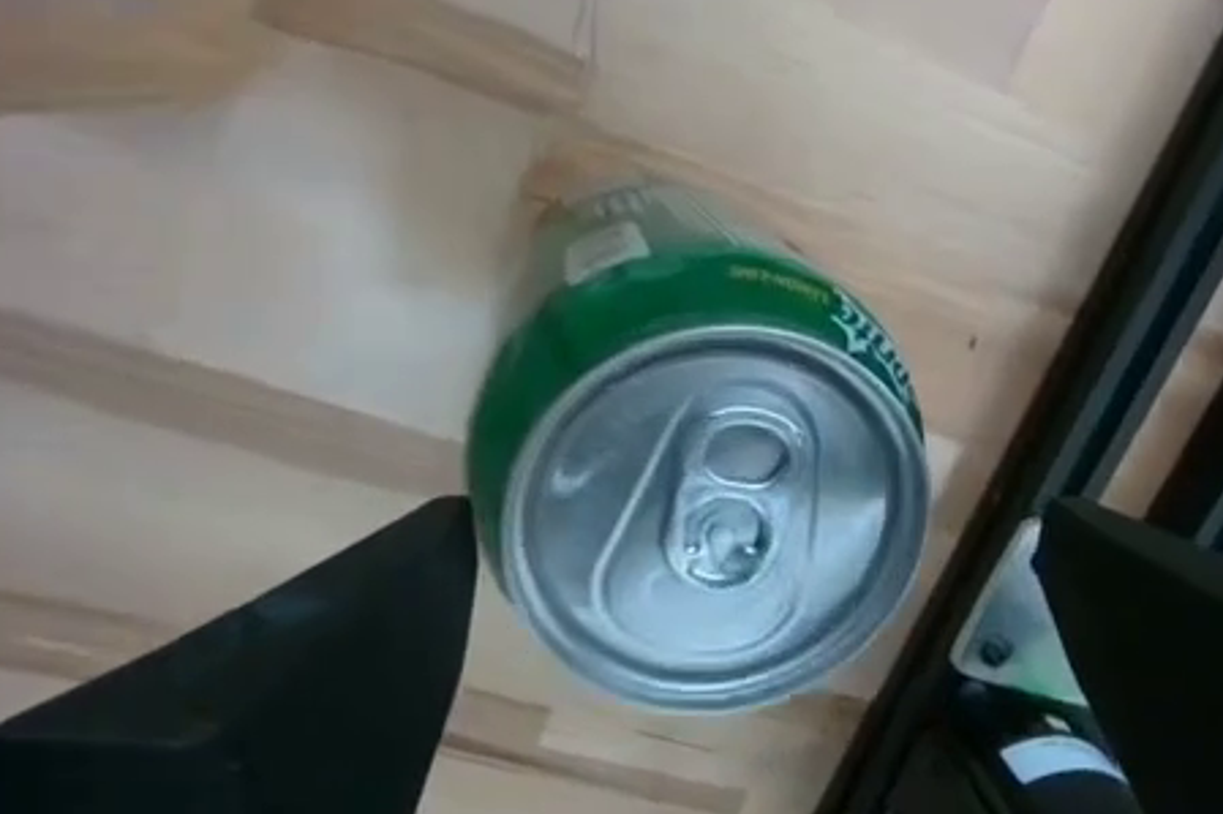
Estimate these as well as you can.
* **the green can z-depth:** 4 in
